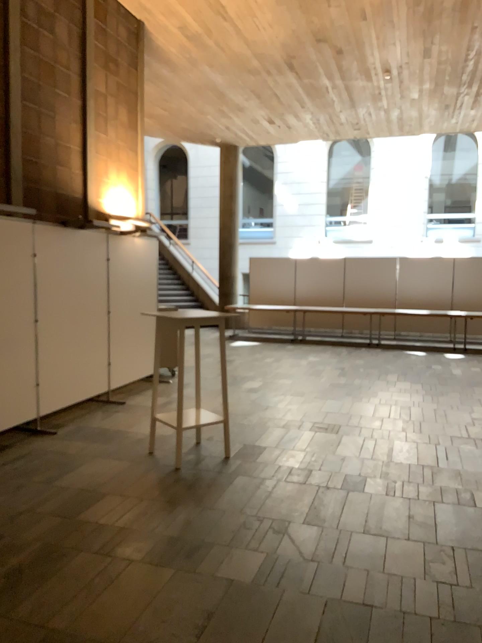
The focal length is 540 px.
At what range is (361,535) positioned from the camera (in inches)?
122

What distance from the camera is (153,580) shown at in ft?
8.61

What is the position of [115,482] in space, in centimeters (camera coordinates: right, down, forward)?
(-87, 118, 379)

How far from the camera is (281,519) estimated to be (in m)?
3.26

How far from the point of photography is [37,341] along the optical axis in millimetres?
4938

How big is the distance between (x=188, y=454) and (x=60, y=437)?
3.96 feet

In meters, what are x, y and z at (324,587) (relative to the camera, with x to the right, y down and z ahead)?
(0.40, 1.30, 2.57)

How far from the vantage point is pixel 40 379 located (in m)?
4.99

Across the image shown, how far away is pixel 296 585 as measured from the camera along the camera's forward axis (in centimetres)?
259

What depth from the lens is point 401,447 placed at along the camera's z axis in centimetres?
453

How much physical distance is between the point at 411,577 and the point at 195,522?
4.07 feet

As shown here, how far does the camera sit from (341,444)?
4590mm

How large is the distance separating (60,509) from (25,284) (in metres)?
2.22

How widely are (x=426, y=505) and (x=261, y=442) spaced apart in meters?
1.54

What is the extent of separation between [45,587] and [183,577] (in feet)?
2.14

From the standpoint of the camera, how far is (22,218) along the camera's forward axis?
480 cm

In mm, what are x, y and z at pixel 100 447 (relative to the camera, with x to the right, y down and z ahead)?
(-1162, 1103, 4488)
